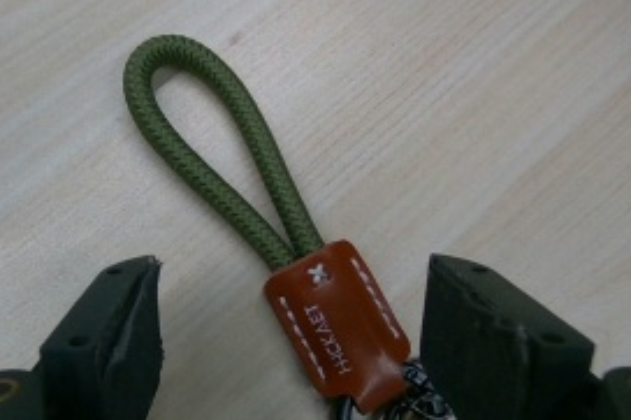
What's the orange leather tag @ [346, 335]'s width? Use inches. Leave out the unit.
1.0
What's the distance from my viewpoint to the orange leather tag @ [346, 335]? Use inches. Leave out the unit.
4.6
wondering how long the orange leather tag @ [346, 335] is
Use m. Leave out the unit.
0.039
